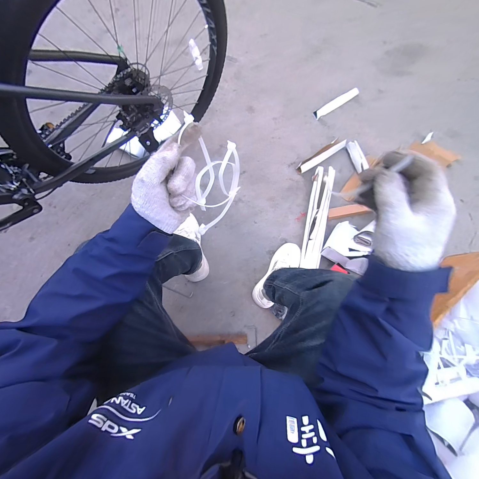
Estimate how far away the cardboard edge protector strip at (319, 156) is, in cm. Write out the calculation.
Endpoints: (298, 171), (346, 140)
Actual span ≈ 26.3 cm
Apparent span = √((346 − 298)² + (171 − 140)²) = 57 px
Focal length ≈ 220 px
Depth = focal length × actual span ÷ apparent span = 220 × 26.3 ÷ 57 = 101.5 cm
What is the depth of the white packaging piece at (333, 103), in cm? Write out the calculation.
Endpoints: (314, 116), (358, 89)
Actual span ≈ 25.3 cm
Apparent span = √((358 − 314)² + (116 − 89)²) = 52 px
Depth = focal length × actual span ÷ apparent span = 220 × 25.3 ÷ 52 = 107.0 cm
